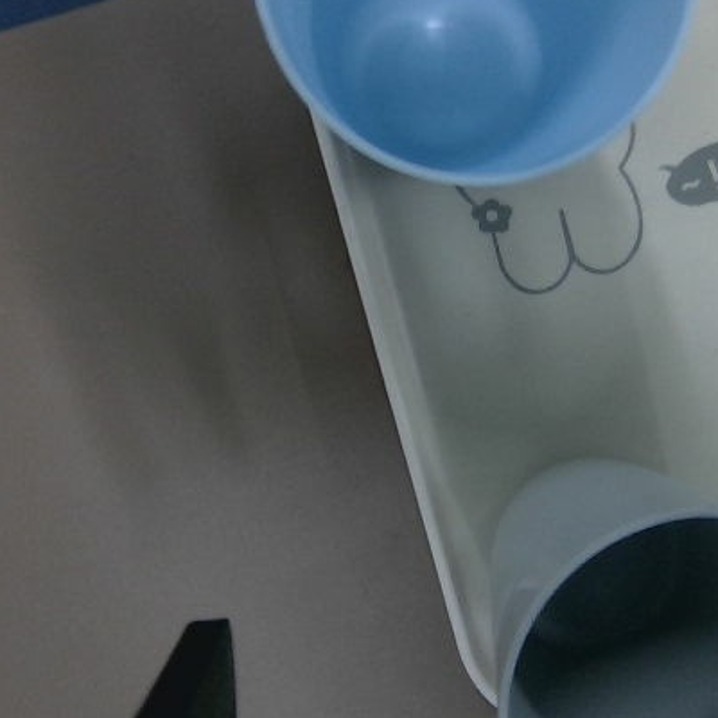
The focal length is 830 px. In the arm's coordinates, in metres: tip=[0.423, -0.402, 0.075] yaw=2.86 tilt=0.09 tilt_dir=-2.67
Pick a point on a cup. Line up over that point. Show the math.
Cup: pixel (474, 42)
Spot straight below the gripper: (449, 532)
Error right in the picture: about 0.008 m
Error up in the picture: about 0.130 m
Picture right, in the arm's axes = (cos(yaw), sin(yaw)) = (cos(2.86), sin(2.86)) = (-0.961, 0.278)
Picture up, in the arm's axes = (-sin(yaw), cos(yaw)) = (-0.278, -0.961)
Move = error right * picture right + error up * picture up = 0.008 * (-0.961, 0.278) + 0.130 * (-0.278, -0.961) = (-0.044, -0.123) m
Goal = tip + move = (0.423, -0.402) + (-0.044, -0.123) = (0.379, -0.525) m
Length of the move = sqrt((-0.044)^2 + (-0.123)^2) = 0.131 m
Lined up before moving (within 0.02 m)? 0.131 >= 0.02, so no
